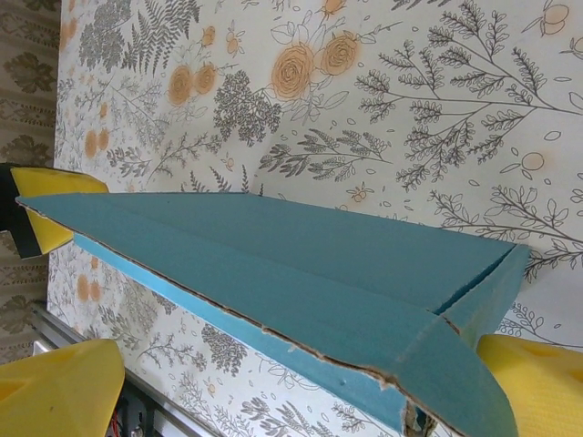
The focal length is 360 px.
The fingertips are 13.2 centimetres off the table.
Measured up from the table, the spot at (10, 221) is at 14.4 centimetres.
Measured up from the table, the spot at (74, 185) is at 11.9 centimetres.
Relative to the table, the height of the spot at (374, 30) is 0.0 centimetres.
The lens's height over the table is 20.6 centimetres.
